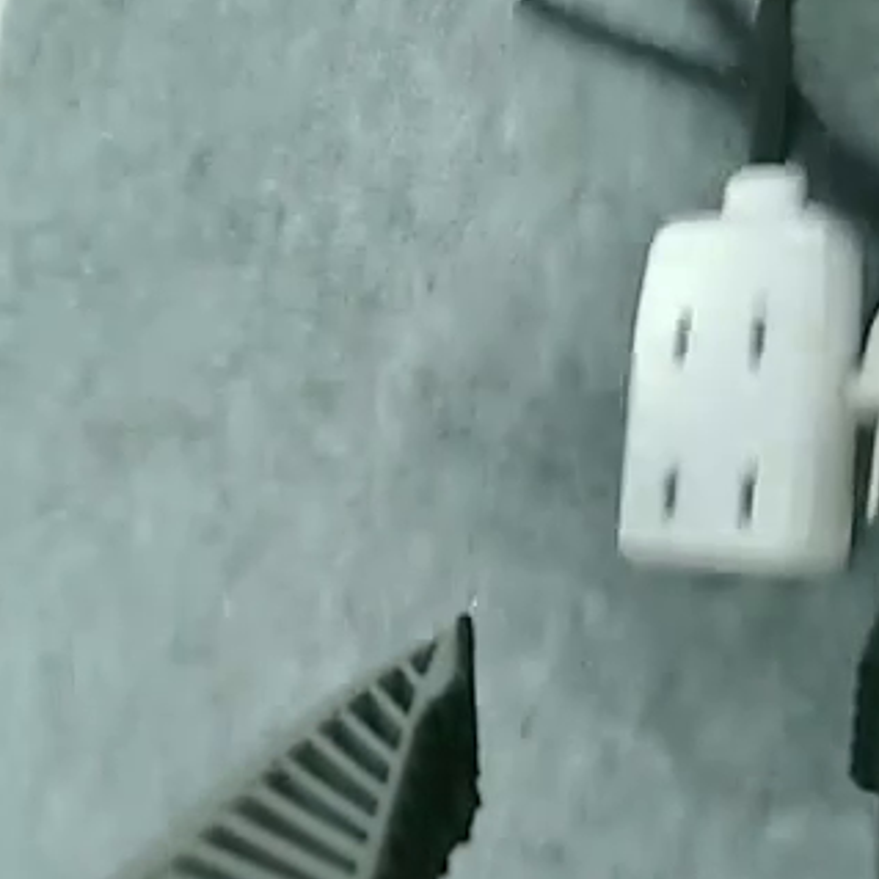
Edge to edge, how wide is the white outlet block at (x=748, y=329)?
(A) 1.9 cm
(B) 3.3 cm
B
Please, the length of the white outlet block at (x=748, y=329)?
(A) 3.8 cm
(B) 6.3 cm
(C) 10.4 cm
B
